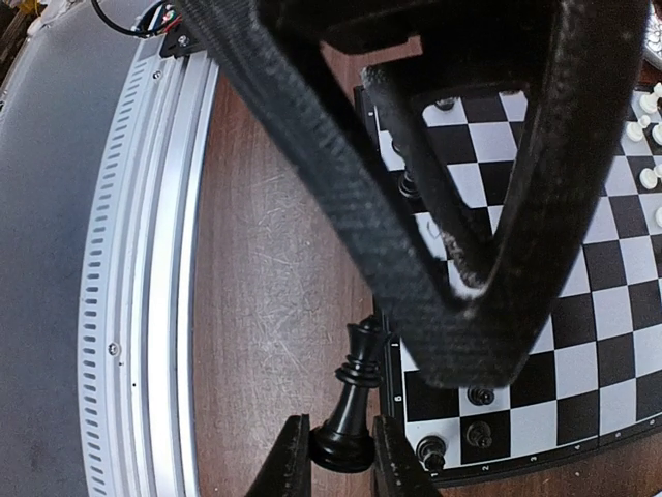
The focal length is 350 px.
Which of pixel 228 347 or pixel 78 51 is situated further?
pixel 78 51

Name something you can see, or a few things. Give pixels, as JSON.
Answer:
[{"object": "board", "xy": [579, 258]}]

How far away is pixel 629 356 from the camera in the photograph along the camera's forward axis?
16.6cm

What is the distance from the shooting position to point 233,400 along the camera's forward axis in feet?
0.725

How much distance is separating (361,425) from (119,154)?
33.4 centimetres

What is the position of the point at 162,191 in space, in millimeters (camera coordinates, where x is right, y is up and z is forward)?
(-148, 47, 272)

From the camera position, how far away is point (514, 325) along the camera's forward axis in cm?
4.3

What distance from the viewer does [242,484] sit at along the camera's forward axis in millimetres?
204

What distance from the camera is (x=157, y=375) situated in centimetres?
23.3

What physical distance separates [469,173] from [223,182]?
18.2cm

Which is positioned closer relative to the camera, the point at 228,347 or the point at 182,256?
the point at 228,347

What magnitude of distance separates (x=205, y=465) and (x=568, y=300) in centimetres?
27.4

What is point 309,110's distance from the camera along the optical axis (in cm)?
4.2

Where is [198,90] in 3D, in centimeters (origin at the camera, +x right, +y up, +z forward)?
(-13.2, 14.8, 29.6)

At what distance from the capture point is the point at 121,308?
0.250 meters

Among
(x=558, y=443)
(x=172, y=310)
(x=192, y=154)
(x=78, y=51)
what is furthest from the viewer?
(x=78, y=51)

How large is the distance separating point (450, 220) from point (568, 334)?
181 mm

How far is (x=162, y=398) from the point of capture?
0.228 meters
